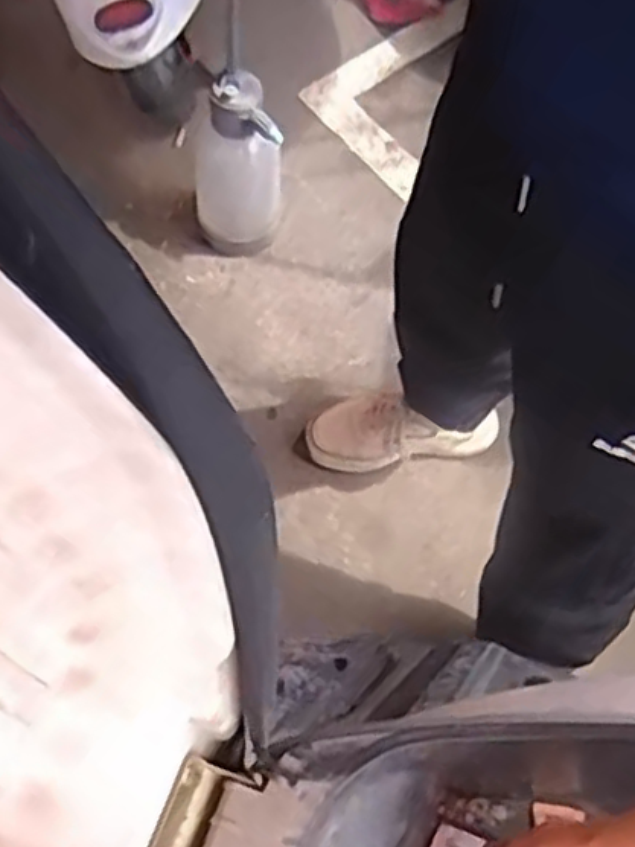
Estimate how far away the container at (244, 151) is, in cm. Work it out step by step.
Edges: (241, 69), (237, 254)
Actual span ≈ 26.4 cm
Span in pixels = √((241 - 237)² + (254 - 69)²) = 185 px
Focal length ≈ 910 px
Depth = focal length × actual span / span in pixels = 910 × 26.4 / 185 = 129.9 cm
